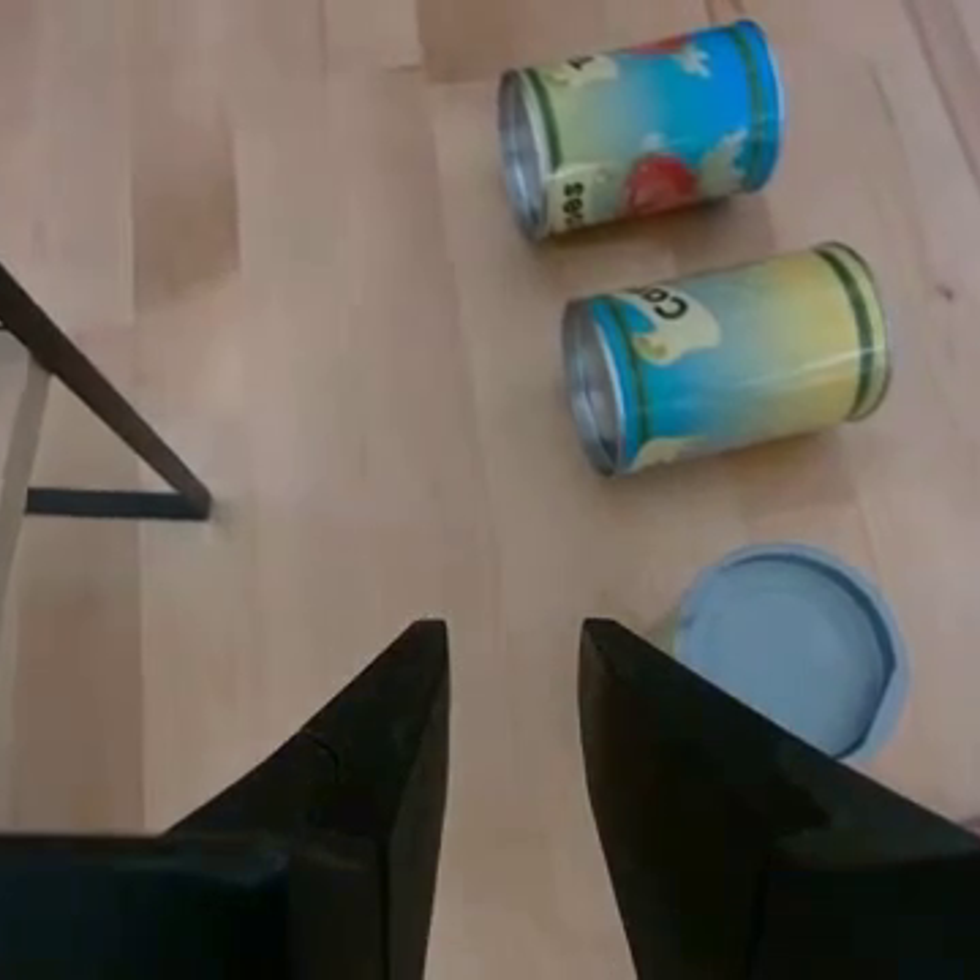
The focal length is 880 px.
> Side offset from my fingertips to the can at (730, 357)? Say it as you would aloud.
right nine centimetres
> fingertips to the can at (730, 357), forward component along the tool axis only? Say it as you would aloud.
twenty centimetres
